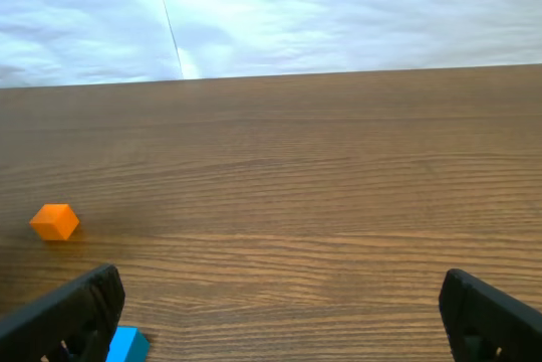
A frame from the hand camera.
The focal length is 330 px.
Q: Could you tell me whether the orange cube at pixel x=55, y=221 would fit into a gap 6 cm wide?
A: yes
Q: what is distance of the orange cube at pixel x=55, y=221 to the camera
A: Roughly 32.2 cm.
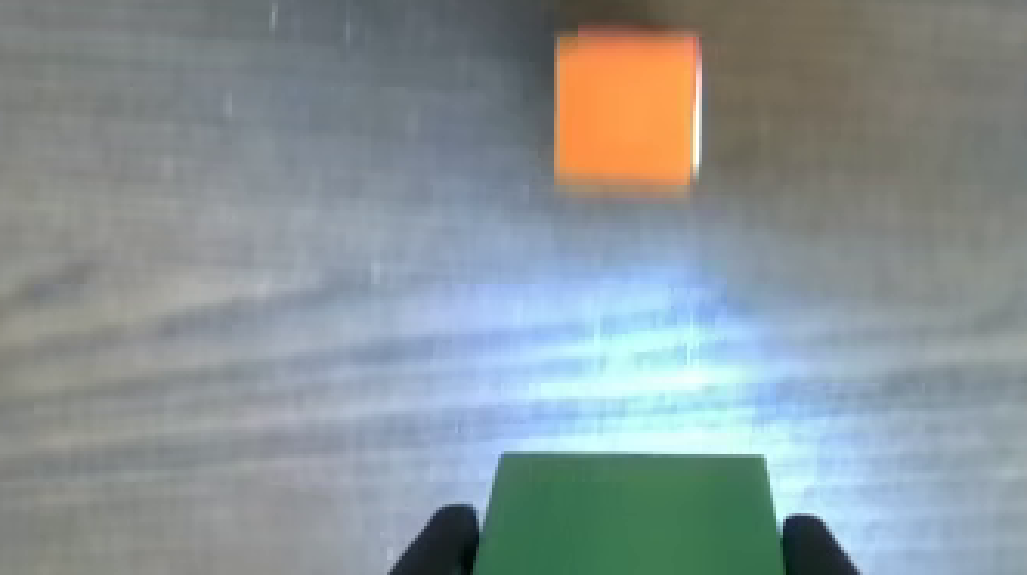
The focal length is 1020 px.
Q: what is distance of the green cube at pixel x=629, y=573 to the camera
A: Roughly 8.5 cm.
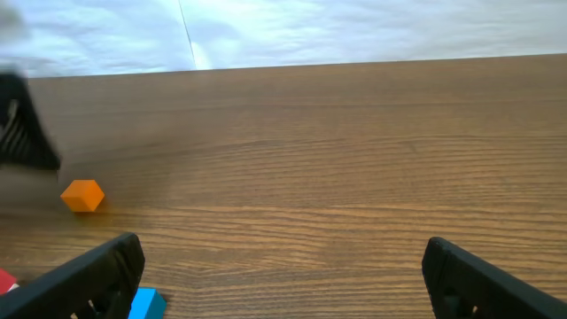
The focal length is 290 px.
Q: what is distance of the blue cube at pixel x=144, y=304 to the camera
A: Roughly 21.7 cm.
